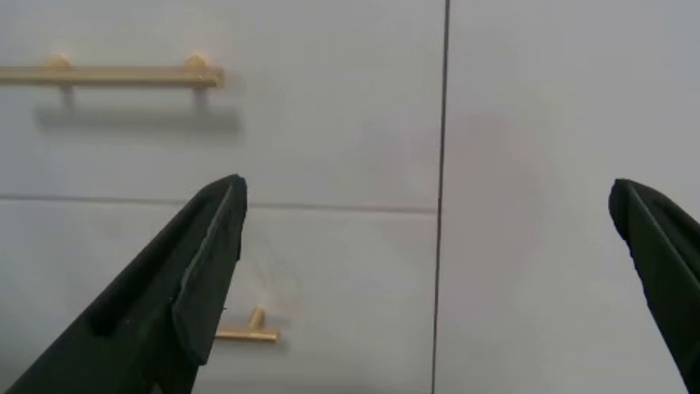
In terms of distance to the camera, between point <91, 169> and point <657, 57> the larger belongs to point <91, 169>.
Measured from the camera, point <389, 139> is 31.5 cm away.
Of point <111, 92> and point <585, 325>, the more distant from the viewpoint is point <585, 325>.
From the viewpoint of this photo, point <258, 184> is 34.6 cm away.
Point <258, 184> and point <657, 57> sit about 26.2 cm from each other.
